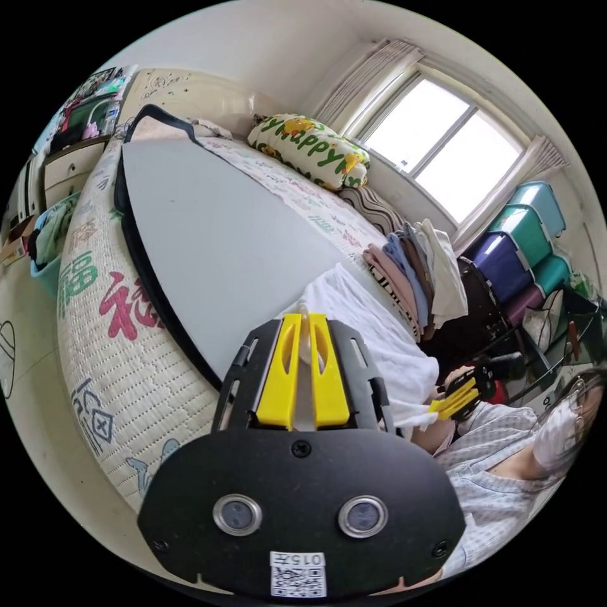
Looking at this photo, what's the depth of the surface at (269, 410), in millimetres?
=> 62 millimetres
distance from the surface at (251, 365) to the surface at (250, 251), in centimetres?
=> 23.4 centimetres
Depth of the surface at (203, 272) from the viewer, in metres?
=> 0.202 metres
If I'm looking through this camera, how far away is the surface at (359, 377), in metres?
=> 0.075 metres
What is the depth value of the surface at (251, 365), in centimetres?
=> 8.1 centimetres
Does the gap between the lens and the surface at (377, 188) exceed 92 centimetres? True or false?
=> true
